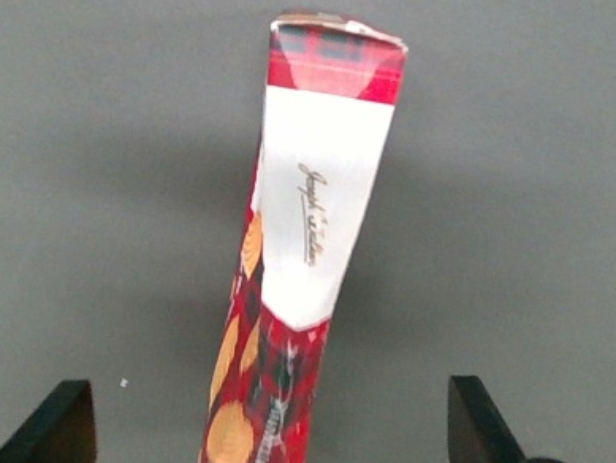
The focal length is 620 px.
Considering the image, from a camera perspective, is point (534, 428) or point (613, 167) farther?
point (534, 428)

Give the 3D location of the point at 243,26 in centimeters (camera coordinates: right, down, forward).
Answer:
(-2.9, -9.2, 26.9)

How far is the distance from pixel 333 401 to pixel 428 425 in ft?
0.178

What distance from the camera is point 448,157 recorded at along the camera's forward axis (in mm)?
290

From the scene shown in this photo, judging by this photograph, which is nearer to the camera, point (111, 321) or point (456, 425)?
point (456, 425)

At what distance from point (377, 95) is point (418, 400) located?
0.687 feet

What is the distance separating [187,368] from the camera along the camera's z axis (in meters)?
0.332

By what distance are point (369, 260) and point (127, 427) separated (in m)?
0.164

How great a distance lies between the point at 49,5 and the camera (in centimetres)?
26.7

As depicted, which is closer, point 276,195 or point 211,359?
point 276,195

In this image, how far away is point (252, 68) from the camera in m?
0.276

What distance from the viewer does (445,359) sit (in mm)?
329

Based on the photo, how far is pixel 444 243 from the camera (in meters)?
0.306

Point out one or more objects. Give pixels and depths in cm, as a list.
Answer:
- box (315, 194): 19.0 cm

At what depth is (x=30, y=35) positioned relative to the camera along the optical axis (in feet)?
0.891

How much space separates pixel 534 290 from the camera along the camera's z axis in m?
0.314

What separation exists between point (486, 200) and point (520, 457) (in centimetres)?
19.5

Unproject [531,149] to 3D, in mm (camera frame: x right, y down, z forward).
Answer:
(106, -39, 288)
